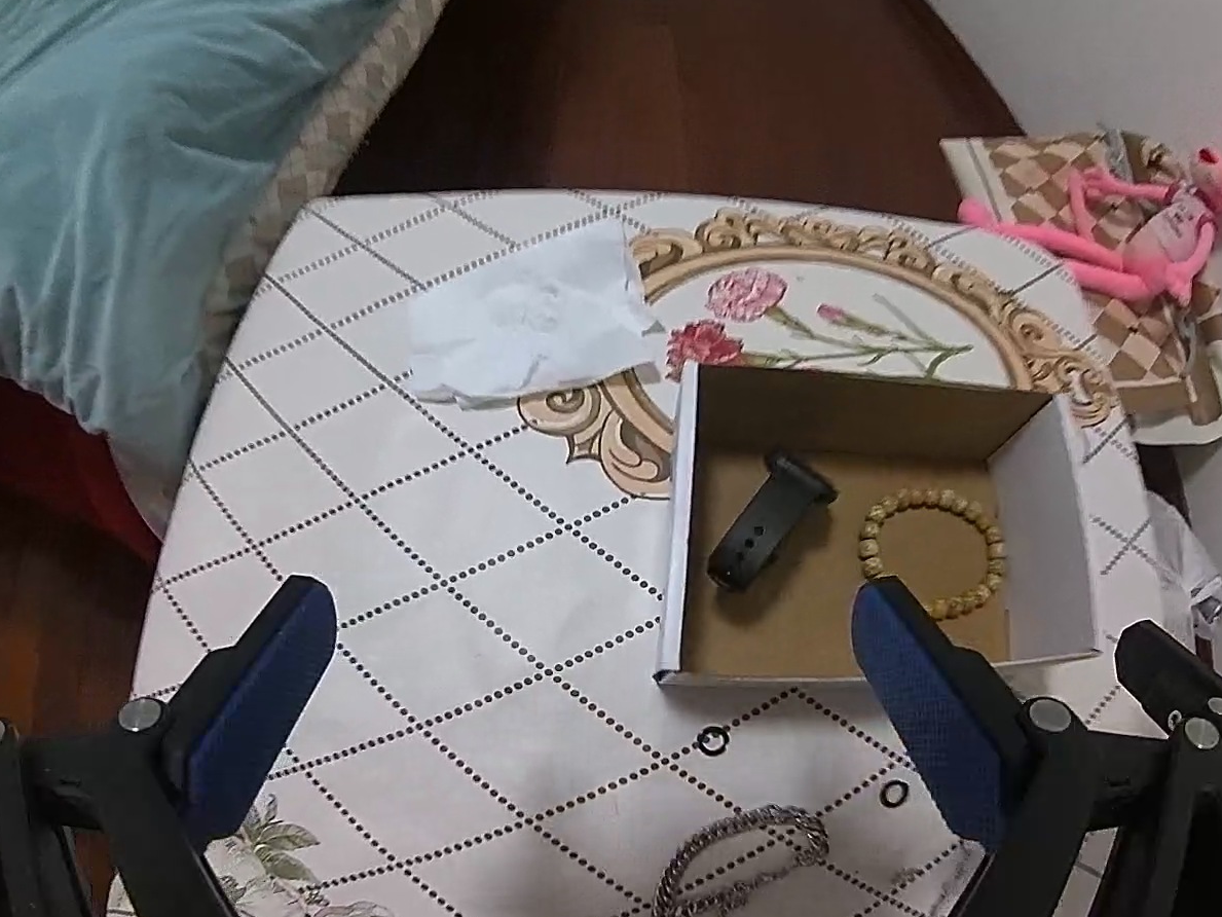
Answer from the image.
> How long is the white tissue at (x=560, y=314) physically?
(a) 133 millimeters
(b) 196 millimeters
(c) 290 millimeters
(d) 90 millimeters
(a) 133 millimeters
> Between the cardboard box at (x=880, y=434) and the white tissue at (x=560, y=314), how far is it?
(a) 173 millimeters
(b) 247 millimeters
(a) 173 millimeters
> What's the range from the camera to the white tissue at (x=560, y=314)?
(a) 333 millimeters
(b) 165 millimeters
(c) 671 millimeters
(a) 333 millimeters
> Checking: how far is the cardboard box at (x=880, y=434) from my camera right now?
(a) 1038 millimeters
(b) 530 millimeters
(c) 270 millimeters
(c) 270 millimeters
